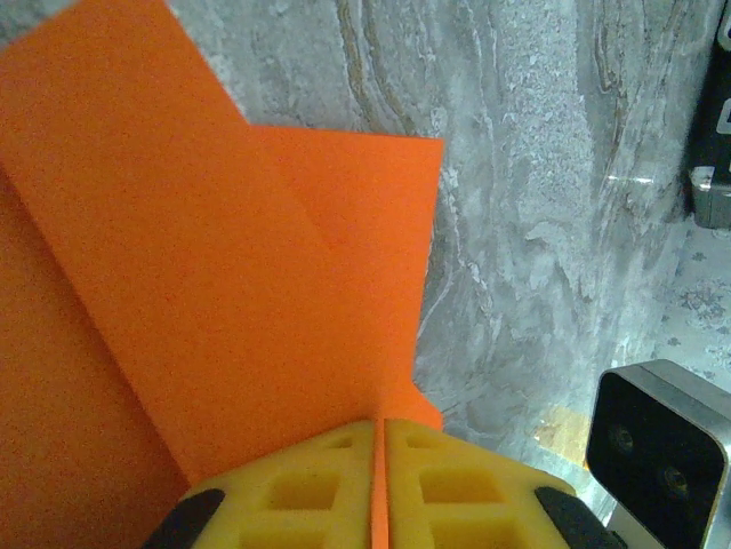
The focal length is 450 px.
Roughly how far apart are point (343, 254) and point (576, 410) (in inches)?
10.43

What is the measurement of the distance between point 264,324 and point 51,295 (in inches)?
1.06

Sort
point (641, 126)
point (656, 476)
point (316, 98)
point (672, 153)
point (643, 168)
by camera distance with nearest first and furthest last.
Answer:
1. point (316, 98)
2. point (656, 476)
3. point (641, 126)
4. point (643, 168)
5. point (672, 153)

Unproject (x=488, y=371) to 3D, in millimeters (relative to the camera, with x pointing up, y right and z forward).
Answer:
(-34, 41, 158)

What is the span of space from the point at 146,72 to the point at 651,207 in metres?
0.35

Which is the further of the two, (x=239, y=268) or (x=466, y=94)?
(x=466, y=94)

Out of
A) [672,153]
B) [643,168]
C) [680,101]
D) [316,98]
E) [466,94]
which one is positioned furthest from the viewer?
[672,153]

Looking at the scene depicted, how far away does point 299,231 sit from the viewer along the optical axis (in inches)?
2.71

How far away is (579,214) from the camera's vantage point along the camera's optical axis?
19.4 centimetres

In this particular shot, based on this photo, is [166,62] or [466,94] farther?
[466,94]

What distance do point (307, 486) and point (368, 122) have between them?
0.06m

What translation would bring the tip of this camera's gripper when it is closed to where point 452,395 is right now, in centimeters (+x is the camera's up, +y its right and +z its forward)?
(-0.3, 2.4, 4.8)

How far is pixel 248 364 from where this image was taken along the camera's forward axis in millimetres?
67

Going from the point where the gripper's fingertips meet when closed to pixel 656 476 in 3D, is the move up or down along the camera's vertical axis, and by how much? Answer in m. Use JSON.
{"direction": "down", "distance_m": 0.023}

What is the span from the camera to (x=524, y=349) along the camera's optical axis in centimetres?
18.2

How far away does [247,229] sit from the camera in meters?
0.06

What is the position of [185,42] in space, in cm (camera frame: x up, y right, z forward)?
(2.8, -2.3, 5.4)

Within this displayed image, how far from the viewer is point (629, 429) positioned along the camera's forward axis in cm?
13.4

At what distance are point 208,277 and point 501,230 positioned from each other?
0.330ft

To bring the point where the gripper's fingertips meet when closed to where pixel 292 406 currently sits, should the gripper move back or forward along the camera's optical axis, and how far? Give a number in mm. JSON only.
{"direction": "back", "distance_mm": 19}

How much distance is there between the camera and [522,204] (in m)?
0.15

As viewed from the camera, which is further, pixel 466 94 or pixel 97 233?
pixel 466 94

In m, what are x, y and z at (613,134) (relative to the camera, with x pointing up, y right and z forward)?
(0.064, 0.111, 0.203)

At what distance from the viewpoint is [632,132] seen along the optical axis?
226 mm

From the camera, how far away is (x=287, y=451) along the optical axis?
0.07 metres

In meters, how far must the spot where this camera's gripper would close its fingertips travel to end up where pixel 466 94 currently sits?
0.08

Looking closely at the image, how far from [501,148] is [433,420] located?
8.0 centimetres
